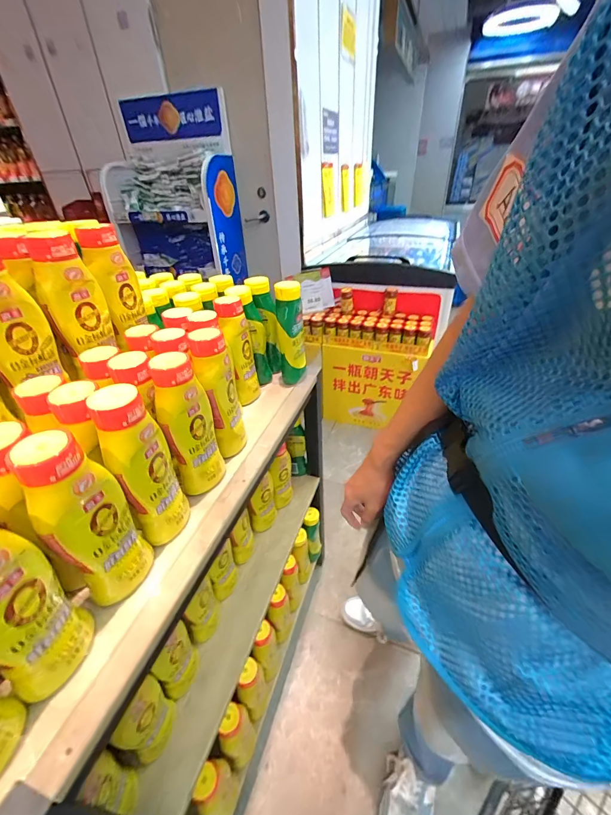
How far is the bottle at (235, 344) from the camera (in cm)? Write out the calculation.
Endpoints: (225, 295), (253, 401)
Real size ≈ 22.4 cm
Size in pixels = √((253 - 225)² + (401 - 295)²) = 110 px
Focal length ≈ 330 px
Depth = focal length · real size / size in pixels = 330 · 22.4 / 110 = 67.2 cm
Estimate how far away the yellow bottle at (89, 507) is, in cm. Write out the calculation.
Endpoints: (17, 442), (140, 585)
Real size ≈ 19.8 cm
Size in pixels = √((140 - 17)² + (585 - 442)²) = 189 px
Depth = focal length · real size / size in pixels = 330 · 19.8 / 189 = 34.6 cm
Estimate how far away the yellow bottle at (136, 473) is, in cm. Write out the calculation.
Endpoints: (100, 388), (175, 538)
Real size ≈ 20.8 cm
Size in pixels = √((175 - 100)² + (538 - 388)²) = 168 px
Depth = focal length · real size / size in pixels = 330 · 20.8 / 168 = 40.9 cm
